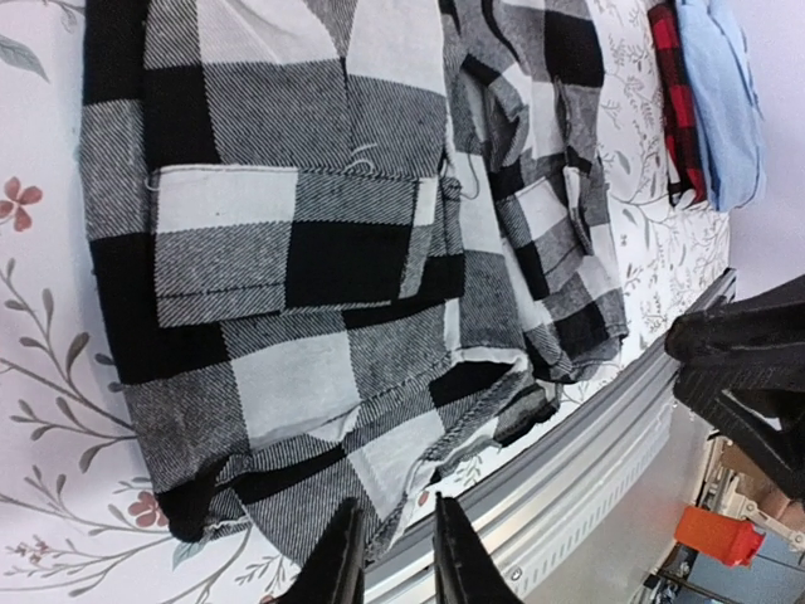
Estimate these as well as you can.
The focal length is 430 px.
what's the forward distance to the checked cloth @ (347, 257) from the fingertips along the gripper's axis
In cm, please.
About 6.0cm.
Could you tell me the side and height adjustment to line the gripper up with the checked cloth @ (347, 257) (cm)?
Approximately 1.6cm to the left and 4.2cm up.
